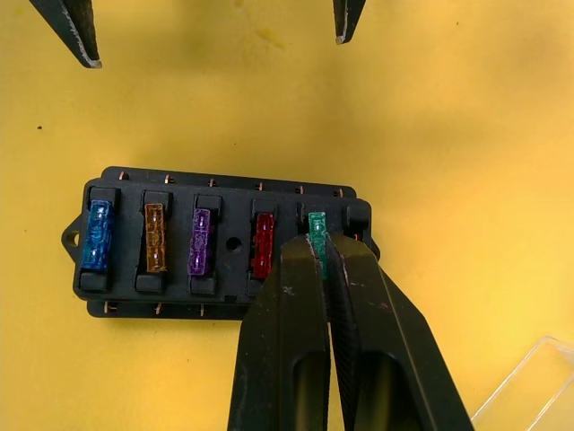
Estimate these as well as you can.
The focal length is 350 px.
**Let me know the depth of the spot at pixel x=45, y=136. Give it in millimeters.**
131 mm

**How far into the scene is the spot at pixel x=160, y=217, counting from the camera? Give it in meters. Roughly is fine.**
0.11 m

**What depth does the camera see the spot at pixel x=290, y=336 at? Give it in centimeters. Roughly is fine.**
6 cm

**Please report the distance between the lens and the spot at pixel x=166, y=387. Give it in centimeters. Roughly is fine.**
13 cm

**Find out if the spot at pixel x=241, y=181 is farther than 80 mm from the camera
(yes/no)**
yes

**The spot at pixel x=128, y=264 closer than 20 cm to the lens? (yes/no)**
yes

